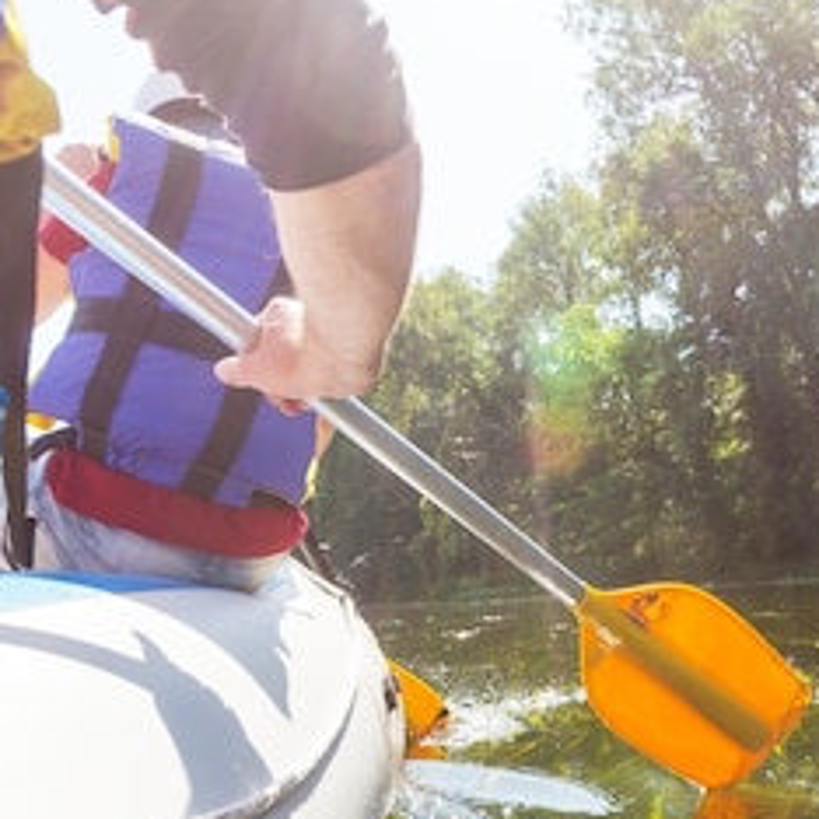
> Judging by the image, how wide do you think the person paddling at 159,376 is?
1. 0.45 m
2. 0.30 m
1.
